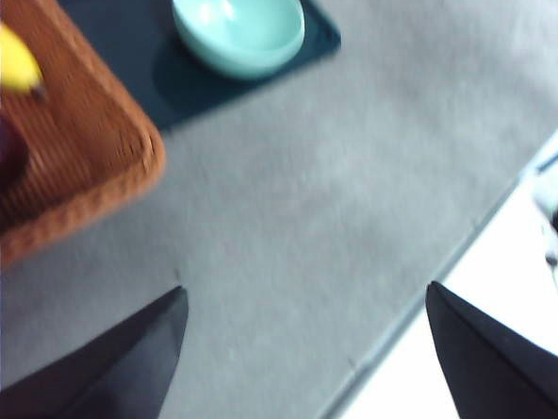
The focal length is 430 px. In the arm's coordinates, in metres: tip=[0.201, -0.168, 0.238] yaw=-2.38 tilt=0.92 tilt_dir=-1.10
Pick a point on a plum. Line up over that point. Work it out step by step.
Plum: at (10, 150)
Where the gripper would land: (199, 378)
Gap right in the picture ≈ -0.134 m
Gap up in the picture ≈ 0.113 m
Picture right, in the arm's axes = (cos(yaw), sin(yaw)) = (cos(-2.38), sin(-2.38)) = (-0.724, -0.690)
Picture up, in the arm's axes = (-sin(yaw), cos(yaw)) = (0.690, -0.724)
Move = gap right × picture right + gap up × picture up = -0.134 × (-0.724, -0.690) + 0.113 × (0.690, -0.724) = (0.175, 0.011) m
Target = tip + move = (0.201, -0.168) + (0.175, 0.011) = (0.376, -0.157) m
Length of the move = √(0.175² + 0.011²) = 0.175 m
Already lined up (within 0.02 m)? 0.175 ≥ 0.02, so no
